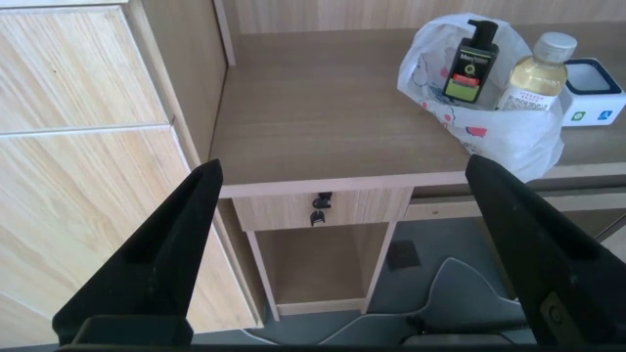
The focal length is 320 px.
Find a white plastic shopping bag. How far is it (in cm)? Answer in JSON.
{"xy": [514, 137], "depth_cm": 42.0}
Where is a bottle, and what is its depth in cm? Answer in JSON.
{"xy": [538, 79], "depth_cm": 39.6}
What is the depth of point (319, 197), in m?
0.501
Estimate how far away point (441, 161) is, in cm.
49.1
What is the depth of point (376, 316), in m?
1.036
